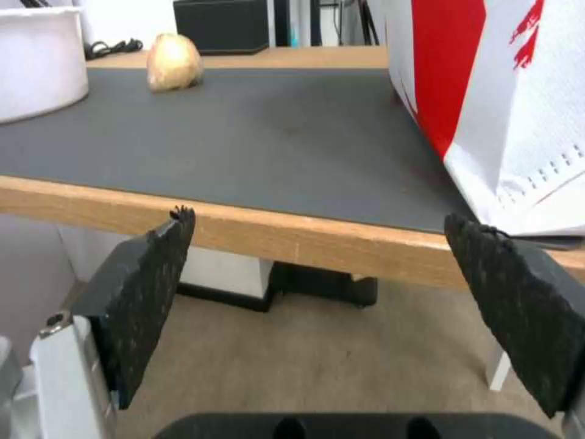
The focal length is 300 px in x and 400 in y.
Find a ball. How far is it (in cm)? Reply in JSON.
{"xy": [173, 61], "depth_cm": 44.7}
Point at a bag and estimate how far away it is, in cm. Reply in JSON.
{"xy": [488, 91], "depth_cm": 16.2}
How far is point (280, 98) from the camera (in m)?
0.41
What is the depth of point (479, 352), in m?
1.03
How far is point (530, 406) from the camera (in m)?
0.89
